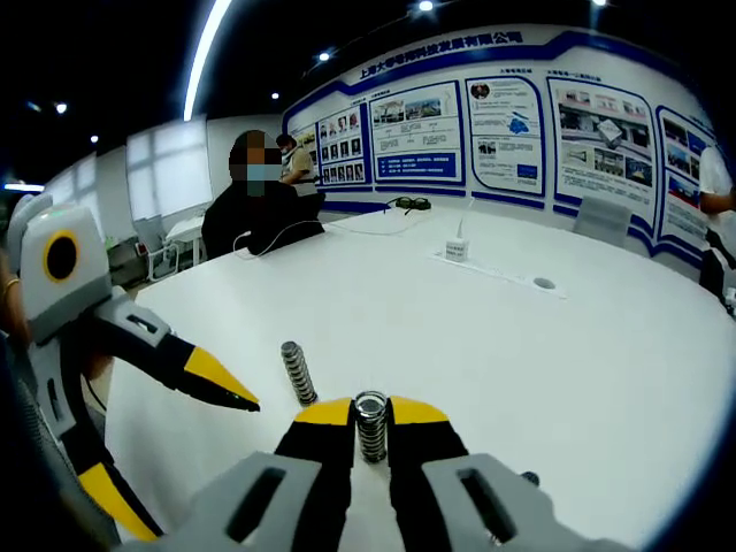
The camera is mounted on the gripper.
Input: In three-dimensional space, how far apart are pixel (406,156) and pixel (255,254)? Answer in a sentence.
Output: That's roughly 2301 mm.
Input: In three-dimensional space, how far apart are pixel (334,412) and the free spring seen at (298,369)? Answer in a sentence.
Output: That's roughly 84 mm.
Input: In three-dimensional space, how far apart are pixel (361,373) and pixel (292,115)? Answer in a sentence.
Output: That's roughly 4780 mm.
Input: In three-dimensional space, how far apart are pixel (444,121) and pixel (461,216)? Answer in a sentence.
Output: That's roughly 1691 mm.
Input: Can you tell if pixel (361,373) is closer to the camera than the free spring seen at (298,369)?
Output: No
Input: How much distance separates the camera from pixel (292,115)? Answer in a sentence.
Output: Its depth is about 3470 mm.
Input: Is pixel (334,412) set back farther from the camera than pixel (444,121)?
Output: No
